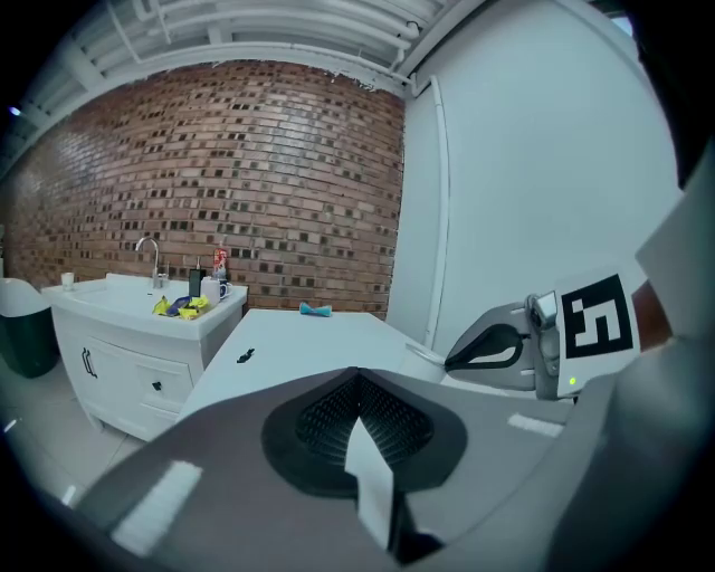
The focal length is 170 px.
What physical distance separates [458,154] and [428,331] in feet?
2.764

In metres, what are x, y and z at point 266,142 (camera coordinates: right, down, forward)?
(-0.508, -0.804, 0.709)

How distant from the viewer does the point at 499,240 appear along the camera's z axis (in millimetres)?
472

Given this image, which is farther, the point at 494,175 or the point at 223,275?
the point at 223,275

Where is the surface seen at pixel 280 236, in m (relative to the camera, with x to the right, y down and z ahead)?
(-0.397, -0.256, 0.820)

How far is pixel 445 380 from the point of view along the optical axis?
33.7 cm

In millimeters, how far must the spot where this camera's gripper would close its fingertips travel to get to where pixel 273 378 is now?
277

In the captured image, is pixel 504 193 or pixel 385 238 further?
pixel 385 238

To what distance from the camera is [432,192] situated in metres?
0.773

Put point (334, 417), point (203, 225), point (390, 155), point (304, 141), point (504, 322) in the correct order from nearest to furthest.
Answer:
point (334, 417) < point (504, 322) < point (203, 225) < point (304, 141) < point (390, 155)

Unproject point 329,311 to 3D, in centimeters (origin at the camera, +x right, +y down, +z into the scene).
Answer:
(-12.3, 11.5, 73.1)

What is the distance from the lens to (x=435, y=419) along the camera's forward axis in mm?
49

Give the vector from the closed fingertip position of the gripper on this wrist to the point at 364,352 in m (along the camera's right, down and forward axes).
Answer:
(0.014, 0.137, 0.344)

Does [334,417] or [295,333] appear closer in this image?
[334,417]

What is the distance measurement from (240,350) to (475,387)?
56.6 cm

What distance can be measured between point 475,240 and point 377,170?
76.3 cm

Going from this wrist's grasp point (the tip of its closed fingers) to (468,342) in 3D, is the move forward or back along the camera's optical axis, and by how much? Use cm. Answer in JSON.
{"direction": "forward", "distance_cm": 6.0}

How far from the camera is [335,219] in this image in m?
0.909

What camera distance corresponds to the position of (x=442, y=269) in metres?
0.685

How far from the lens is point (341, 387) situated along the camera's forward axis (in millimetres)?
80

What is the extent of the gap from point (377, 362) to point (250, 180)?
102.1 cm

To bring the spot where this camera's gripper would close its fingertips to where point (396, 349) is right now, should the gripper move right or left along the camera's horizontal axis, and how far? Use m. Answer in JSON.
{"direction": "right", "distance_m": 0.113}

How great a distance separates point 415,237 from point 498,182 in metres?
0.496

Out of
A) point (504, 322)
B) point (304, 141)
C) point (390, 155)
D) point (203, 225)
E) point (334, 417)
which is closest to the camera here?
point (334, 417)

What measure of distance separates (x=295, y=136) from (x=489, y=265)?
1.175m

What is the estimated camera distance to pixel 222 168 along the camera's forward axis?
0.652m

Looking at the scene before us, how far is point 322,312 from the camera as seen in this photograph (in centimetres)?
72.7
